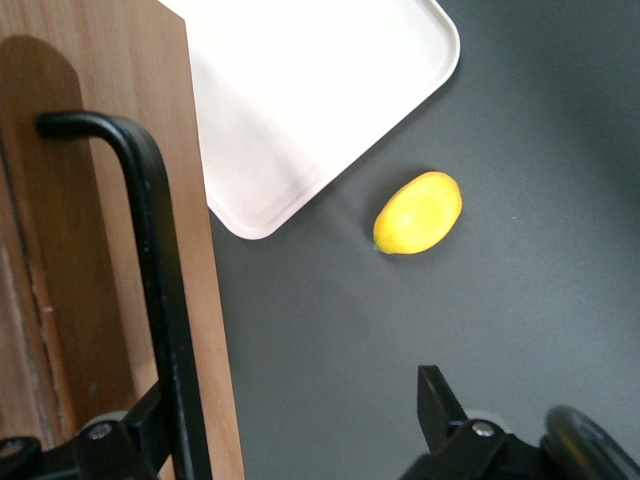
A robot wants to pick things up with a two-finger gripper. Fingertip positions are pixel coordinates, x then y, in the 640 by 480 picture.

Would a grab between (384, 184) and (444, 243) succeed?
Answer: Yes

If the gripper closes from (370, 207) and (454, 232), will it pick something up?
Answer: Yes

